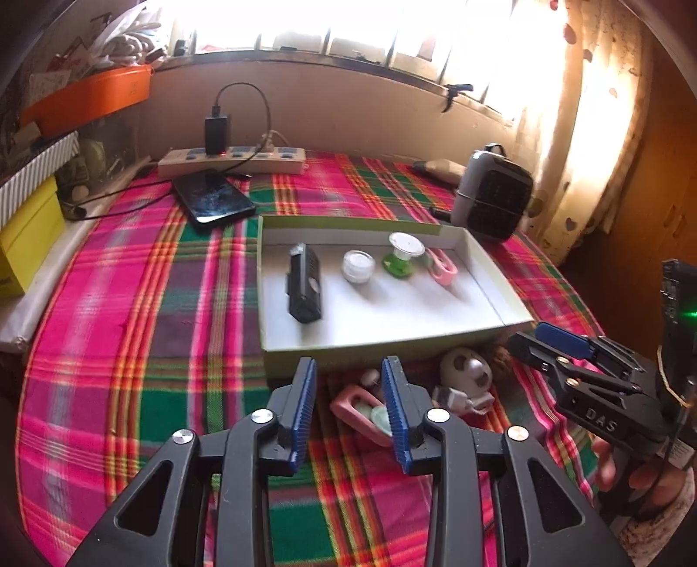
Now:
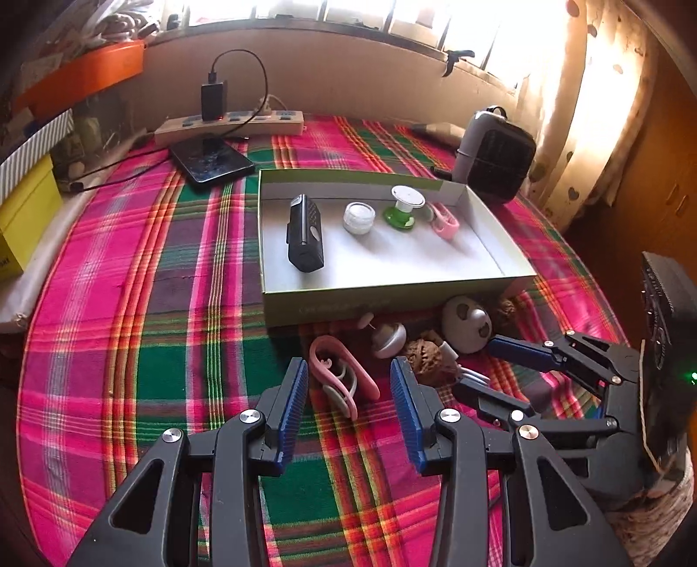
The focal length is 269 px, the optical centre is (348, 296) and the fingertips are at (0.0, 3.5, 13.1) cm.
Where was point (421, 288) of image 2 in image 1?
[419, 343]
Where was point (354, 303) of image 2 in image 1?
[353, 358]
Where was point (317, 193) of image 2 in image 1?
[317, 239]
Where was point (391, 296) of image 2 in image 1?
[389, 351]
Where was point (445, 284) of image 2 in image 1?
[443, 338]
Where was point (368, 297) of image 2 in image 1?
[366, 352]
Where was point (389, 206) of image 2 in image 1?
[388, 253]
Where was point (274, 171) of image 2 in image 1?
[274, 216]
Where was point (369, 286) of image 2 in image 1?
[367, 343]
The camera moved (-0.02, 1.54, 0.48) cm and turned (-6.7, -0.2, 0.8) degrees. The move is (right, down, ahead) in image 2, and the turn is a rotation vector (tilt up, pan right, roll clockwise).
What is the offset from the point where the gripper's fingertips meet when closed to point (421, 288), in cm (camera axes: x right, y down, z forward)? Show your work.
In image 1: (419, 343)
Lens distortion: too large to triangulate
Depth ≈ 17.4 cm
Right of the camera ≈ 4.9 cm
Down from the camera ≈ -0.5 cm
From the fingertips = (right, down, depth) - fingertips = (4.9, -0.5, 17.4) - (0.0, 3.5, 13.1) = (4.9, -4.0, 4.3) cm
Between the fingers? no
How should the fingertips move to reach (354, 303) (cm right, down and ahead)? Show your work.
In image 1: (353, 358)
Lens distortion: small
Without the rotation = (353, 358) rotated by (6.7, 0.2, -0.8) degrees = (354, 326)
Shift in y = 326 - 303 = 23 px
Pixels from centre = 326 - 296 = 30 px
Depth = (focal length × move down - pixels from centre × move ahead) / shift = (269 × 1.54 - 30 × 0.48) / 23 = (414.26 - 14.4) / 23 = 399.86 / 23 = 17.4 cm
Right of the camera = (x - centre x) × depth / focal length = (354 - 348) × 17.4 / 269 = 0.4 cm
Down from the camera = (y - centre y) × depth / focal length = (303 - 296) × 17.4 / 269 = 0.5 cm
From the fingertips = (right, down, depth) - fingertips = (0.4, 0.5, 17.4) - (0.0, 3.5, 13.1) = (0.4, -3.0, 4.3) cm
Between the fingers? no
